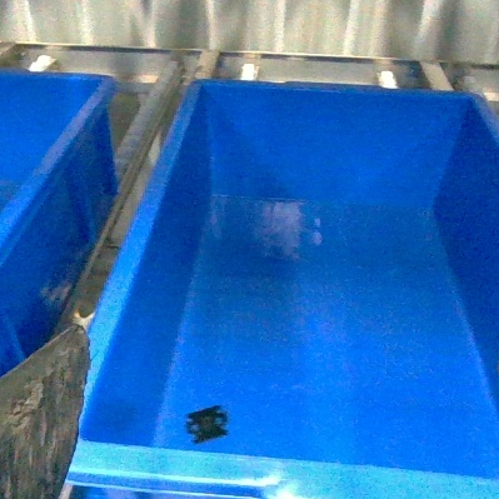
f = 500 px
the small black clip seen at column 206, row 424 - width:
2.7 cm
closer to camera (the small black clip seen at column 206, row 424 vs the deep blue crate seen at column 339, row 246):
the small black clip
